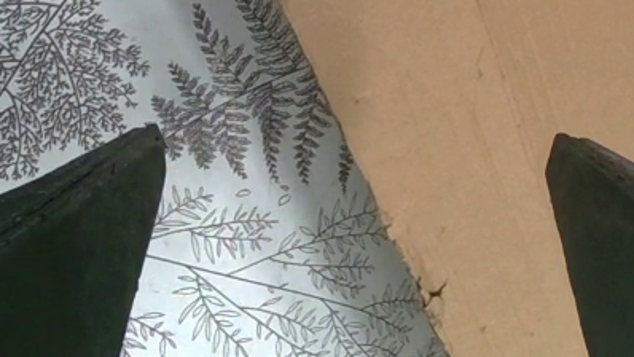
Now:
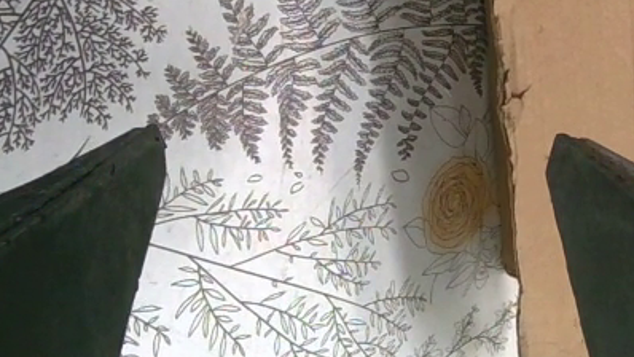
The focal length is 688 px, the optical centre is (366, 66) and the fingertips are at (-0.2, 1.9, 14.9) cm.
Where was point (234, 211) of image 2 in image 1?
[226, 223]
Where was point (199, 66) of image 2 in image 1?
[182, 94]
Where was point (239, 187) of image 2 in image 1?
[229, 201]
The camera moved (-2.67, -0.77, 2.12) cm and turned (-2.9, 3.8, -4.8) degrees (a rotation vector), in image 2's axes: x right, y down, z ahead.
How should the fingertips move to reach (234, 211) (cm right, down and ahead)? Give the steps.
Match in image 1: (226, 223)
Lens distortion: small
Without the rotation = (226, 223) rotated by (2.9, -3.8, 4.8) degrees = (168, 175)
Parallax in x = 168 - 234 = -66 px
Pixels from centre = 168 - 366 = -198 px
Depth = (focal length * move right - pixels from centre * move ahead) / parallax = (688 * (-2.67) - (-198) * 2.12) / (-66) = (-1836.96 - (-419.76)) / (-66) = -1417.2 / (-66) = 21.5 cm
Right of the camera = (x - centre x) * depth / focal length = (234 - 366) * 21.5 / 688 = -4.1 cm
Down from the camera = (y - centre y) * depth / focal length = (211 - 66) * 21.5 / 688 = 4.5 cm
From the fingertips = (right, down, depth) - fingertips = (-4.1, 4.5, 21.5) - (-0.2, 1.9, 14.9) = (-3.9, 2.6, 6.6) cm
Is that point where the fingertips would close? no
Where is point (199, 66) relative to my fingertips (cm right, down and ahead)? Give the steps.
Match in image 1: (182, 94)
Lens distortion: small
Without the rotation = (182, 94) rotated by (2.9, -3.8, 4.8) degrees = (132, 42)
Parallax in x = 132 - 199 = -67 px
Pixels from centre = 132 - 366 = -234 px
Depth = (focal length * move right - pixels from centre * move ahead) / parallax = (688 * (-2.67) - (-234) * 2.12) / (-67) = (-1836.96 - (-496.08)) / (-67) = -1340.88 / (-67) = 20.0 cm
Right of the camera = (x - centre x) * depth / focal length = (199 - 366) * 20.0 / 688 = -4.9 cm
Down from the camera = (y - centre y) * depth / focal length = (66 - 66) * 20.0 / 688 = 0.0 cm
From the fingertips = (right, down, depth) - fingertips = (-4.9, 0.0, 20.0) - (-0.2, 1.9, 14.9) = (-4.7, -1.9, 5.1) cm
Is that point where the fingertips would close? no
